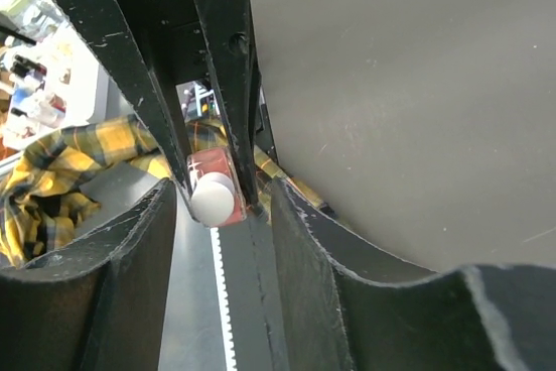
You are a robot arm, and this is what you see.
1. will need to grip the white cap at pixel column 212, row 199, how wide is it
18 millimetres
